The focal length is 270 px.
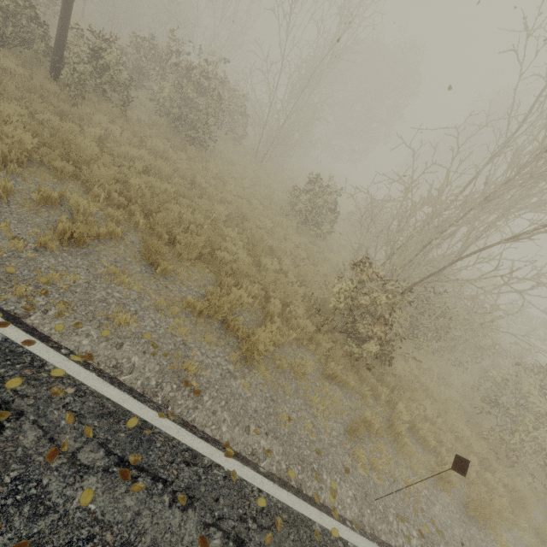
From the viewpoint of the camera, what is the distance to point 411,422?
23.5ft

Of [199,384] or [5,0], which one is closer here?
[199,384]

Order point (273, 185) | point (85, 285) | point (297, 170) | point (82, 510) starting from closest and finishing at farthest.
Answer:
1. point (82, 510)
2. point (85, 285)
3. point (273, 185)
4. point (297, 170)

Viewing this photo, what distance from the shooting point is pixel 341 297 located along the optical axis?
704 cm

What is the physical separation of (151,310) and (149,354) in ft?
3.07

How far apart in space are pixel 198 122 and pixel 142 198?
6156 millimetres

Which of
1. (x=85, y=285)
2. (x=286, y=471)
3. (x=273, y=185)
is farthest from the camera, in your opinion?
(x=273, y=185)

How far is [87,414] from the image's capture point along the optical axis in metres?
3.33

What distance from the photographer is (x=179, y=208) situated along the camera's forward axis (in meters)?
8.43

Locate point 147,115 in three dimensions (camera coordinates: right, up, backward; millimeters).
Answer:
(-5567, 6964, -12078)

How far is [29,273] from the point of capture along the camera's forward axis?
4.35 metres

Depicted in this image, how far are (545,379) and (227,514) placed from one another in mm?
11145

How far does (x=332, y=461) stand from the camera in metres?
5.07

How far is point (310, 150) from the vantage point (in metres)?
32.0

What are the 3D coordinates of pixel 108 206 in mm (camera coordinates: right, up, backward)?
(-4077, 1663, -6777)

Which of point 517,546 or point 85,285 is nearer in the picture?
point 85,285

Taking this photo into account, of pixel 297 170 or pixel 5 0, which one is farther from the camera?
pixel 297 170

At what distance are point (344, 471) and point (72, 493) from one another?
4.28m

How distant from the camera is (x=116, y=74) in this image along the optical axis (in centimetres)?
989

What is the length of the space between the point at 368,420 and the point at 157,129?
12.8 meters

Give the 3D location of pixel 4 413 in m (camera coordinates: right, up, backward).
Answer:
(-2.85, -1.48, -2.90)

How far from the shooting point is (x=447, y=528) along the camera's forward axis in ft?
17.9
